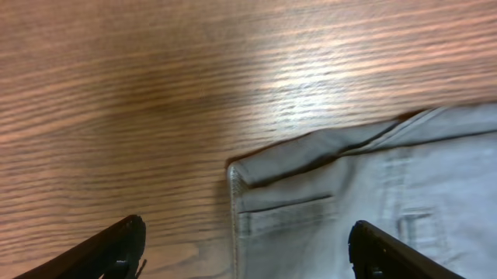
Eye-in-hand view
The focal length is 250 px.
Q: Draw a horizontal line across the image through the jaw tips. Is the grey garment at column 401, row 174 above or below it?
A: Above
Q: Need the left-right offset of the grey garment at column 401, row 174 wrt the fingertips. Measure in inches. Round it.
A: right by 4
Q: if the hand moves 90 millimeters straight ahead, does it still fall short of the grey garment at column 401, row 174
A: No
